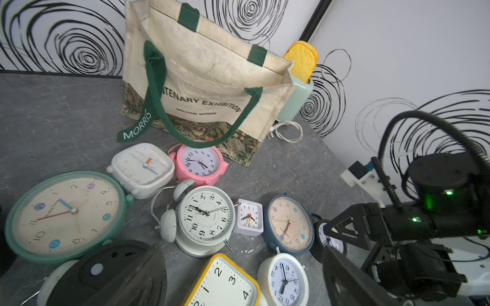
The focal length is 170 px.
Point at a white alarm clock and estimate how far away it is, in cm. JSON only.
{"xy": [142, 167], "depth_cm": 32.2}
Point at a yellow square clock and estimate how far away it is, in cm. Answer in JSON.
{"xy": [223, 286], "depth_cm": 27.3}
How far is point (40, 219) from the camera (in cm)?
22.9
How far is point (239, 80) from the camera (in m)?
0.424
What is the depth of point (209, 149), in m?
0.418
